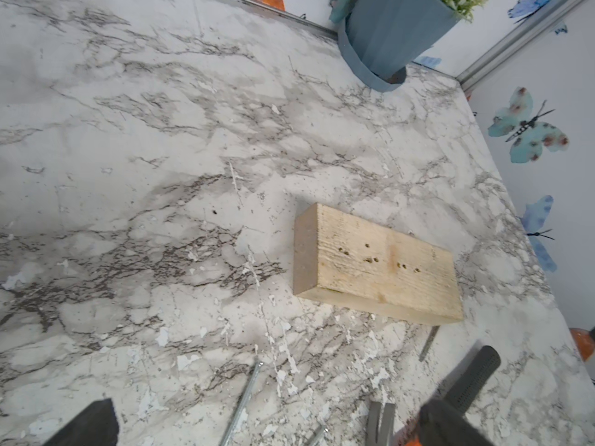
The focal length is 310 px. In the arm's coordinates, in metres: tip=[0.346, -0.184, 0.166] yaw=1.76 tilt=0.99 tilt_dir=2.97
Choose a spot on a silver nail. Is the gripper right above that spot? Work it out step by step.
Silver nail: pixel (252, 380)
Spot straight below the gripper: (159, 401)
Gap right in the picture ≈ 0.070 m
Gap up in the picture ≈ 0.013 m
Picture right, in the arm's axes = (cos(yaw), sin(yaw)) = (cos(1.76), sin(1.76)) = (-0.188, 0.982)
Picture up, in the arm's axes = (-sin(yaw), cos(yaw)) = (-0.982, -0.188)
Move = gap right * picture right + gap up * picture up = 0.070 * (-0.188, 0.982) + 0.013 * (-0.982, -0.188) = (-0.026, 0.066) m
Goal = tip + move = (0.346, -0.184) + (-0.026, 0.066) = (0.320, -0.118) m
Length of the move = sqrt((-0.026)^2 + 0.066^2) = 0.071 m
Lined up (within 0.02 m)? 0.071 >= 0.02, so no
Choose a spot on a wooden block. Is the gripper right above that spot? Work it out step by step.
Wooden block: pixel (366, 267)
Spot straight below the gripper: (159, 401)
Gap right in the picture ≈ 0.170 m
Gap up in the picture ≈ 0.105 m
Picture right, in the arm's axes = (cos(yaw), sin(yaw)) = (cos(1.76), sin(1.76)) = (-0.188, 0.982)
Picture up, in the arm's axes = (-sin(yaw), cos(yaw)) = (-0.982, -0.188)
Move = gap right * picture right + gap up * picture up = 0.170 * (-0.188, 0.982) + 0.105 * (-0.982, -0.188) = (-0.135, 0.147) m
Goal = tip + move = (0.346, -0.184) + (-0.135, 0.147) = (0.211, -0.037) m
Length of the move = sqrt((-0.135)^2 + 0.147^2) = 0.200 m
Lined up (within 0.02 m)? 0.200 >= 0.02, so no
